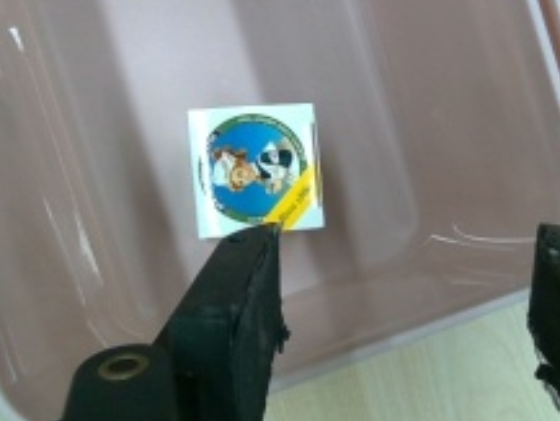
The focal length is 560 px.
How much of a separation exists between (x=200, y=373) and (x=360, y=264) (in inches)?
7.79

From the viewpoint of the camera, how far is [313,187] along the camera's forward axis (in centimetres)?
20.3

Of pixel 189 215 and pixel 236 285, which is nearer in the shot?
pixel 236 285

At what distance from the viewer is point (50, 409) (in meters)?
0.138

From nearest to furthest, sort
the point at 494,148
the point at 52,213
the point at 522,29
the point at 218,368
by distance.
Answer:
the point at 218,368 → the point at 522,29 → the point at 494,148 → the point at 52,213

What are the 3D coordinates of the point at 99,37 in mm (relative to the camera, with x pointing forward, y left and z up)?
(262, 78, 76)

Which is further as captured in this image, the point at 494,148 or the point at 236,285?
the point at 494,148

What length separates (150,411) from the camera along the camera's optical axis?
0.062 meters

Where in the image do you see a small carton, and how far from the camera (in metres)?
[256, 169], 0.200 metres

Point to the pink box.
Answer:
[429, 272]

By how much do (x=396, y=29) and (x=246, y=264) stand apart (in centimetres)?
19.4

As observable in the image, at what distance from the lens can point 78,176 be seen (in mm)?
259

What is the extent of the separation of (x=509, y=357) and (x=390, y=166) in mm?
115

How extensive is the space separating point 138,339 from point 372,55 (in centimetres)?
17.1

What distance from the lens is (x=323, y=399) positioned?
0.262 m

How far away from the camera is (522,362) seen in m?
0.270

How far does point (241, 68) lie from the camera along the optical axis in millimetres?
267

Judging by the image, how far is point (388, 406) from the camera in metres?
0.264

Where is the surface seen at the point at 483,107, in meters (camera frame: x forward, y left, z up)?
(0.188, -0.071, 0.036)
